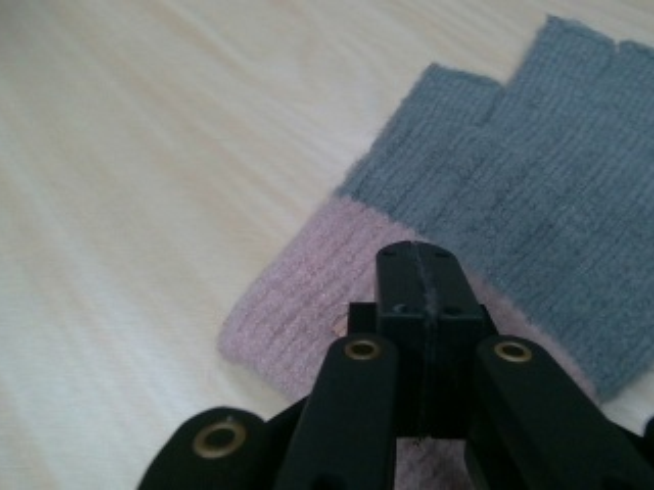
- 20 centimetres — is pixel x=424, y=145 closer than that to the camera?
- yes
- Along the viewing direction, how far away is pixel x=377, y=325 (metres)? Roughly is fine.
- About 0.08 metres.
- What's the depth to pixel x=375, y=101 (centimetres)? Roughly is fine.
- That's 16 centimetres.
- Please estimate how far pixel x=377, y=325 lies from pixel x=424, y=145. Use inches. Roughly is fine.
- They're about 3 inches apart.
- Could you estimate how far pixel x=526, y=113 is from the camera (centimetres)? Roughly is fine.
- Its depth is about 14 centimetres.
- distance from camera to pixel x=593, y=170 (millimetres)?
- The camera is 118 millimetres from pixel x=593, y=170.
